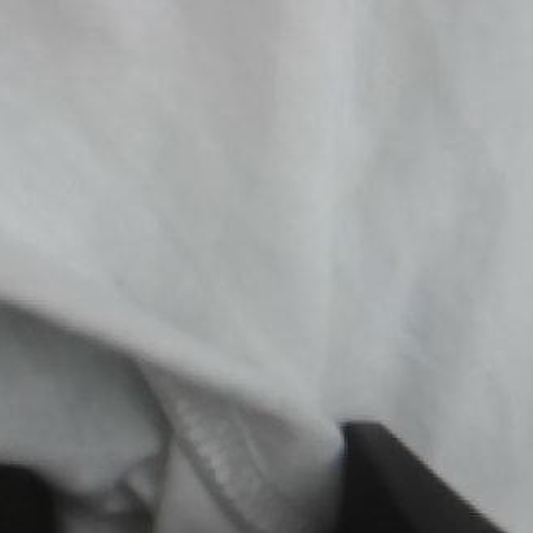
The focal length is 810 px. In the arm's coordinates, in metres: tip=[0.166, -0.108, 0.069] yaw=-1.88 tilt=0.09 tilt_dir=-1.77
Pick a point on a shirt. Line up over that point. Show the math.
Shirt: pixel (209, 460)
Where the gripper would land: (197, 484)
Offset right in the image ≈ 0.000 m
Offset up in the image ≈ 0.009 m
Image right, in the arm's axes = (cos(yaw), sin(yaw)) = (cos(-1.88), sin(-1.88)) = (-0.304, -0.953)
Image up, in the arm's axes = (-sin(yaw), cos(yaw)) = (0.953, -0.304)
Move = offset right × image right + offset up × image up = 0.000 × (-0.304, -0.953) + 0.009 × (0.953, -0.304) = (0.009, -0.003) m
Goal = tip + move = (0.166, -0.108) + (0.009, -0.003) = (0.175, -0.111) m
Distance to move = √(0.009² + (-0.003)²) = 0.009 m
Already lined up (within 0.02 m)? 0.009 < 0.02, so yes
